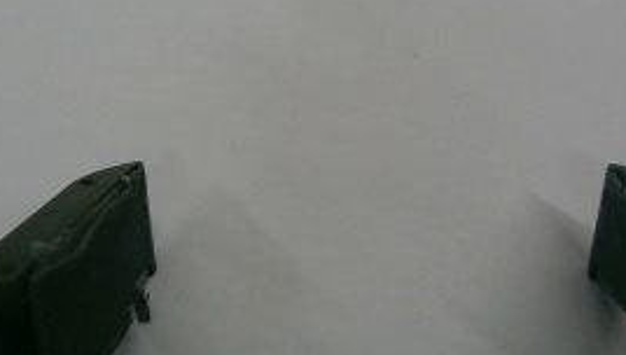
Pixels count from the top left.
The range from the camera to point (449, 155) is 11cm.
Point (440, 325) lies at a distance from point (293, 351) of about 3cm.
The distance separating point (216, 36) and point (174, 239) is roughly 5cm.
